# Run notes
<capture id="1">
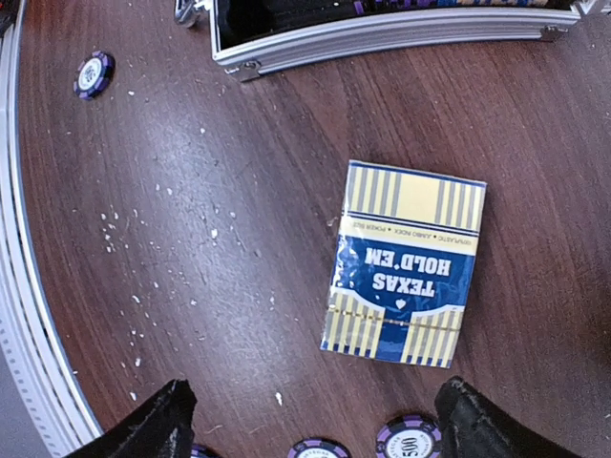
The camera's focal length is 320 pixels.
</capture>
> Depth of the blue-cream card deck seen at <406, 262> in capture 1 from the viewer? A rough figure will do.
14 centimeters
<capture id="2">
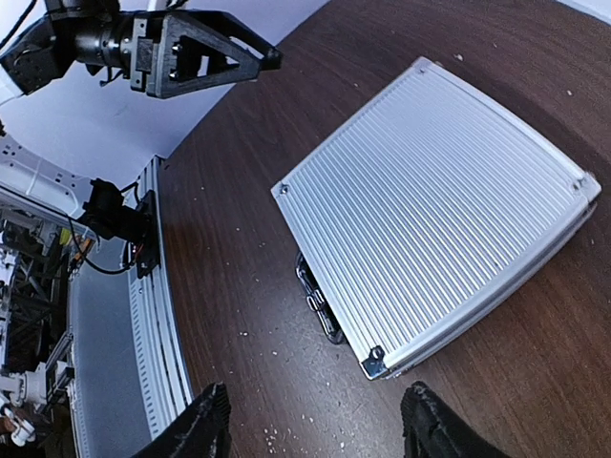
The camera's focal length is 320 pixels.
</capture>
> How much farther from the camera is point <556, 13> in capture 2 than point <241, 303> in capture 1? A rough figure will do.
8 centimeters
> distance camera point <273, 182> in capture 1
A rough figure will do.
17 centimeters
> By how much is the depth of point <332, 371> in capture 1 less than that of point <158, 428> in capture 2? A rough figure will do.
22 centimeters
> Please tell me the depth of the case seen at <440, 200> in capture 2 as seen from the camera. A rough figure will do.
22 centimeters
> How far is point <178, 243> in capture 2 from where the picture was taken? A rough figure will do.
51 centimeters
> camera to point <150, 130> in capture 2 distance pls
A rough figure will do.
66 centimeters
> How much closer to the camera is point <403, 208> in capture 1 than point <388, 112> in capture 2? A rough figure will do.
14 centimeters
